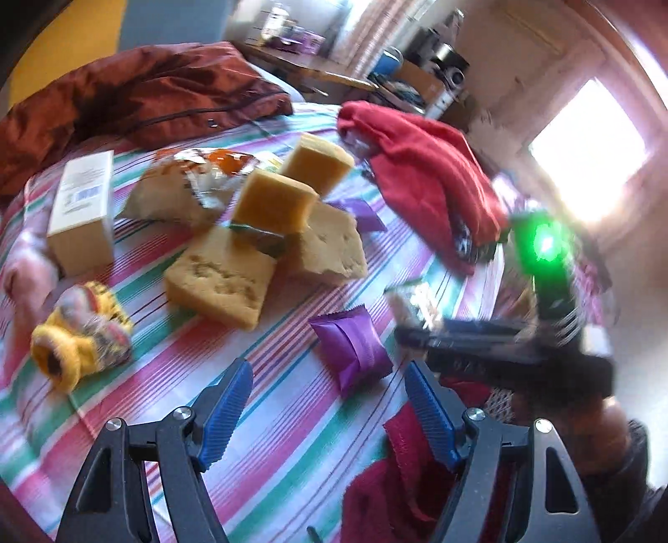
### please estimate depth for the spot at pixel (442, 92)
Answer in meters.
1.394

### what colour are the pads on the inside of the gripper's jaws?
blue

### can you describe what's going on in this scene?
a gripper with blue pads is reaching over a striped cloth scattered with yellow sponge-like blocks, shiny packets, a pale box and some bunched-up fabric. at the right, a hand is holding a dark device, and a bright window lights the cluttered room behind.

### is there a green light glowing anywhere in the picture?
yes, there's a bright green light on the device at the right.

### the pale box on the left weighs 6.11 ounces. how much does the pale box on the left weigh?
6.11 ounces

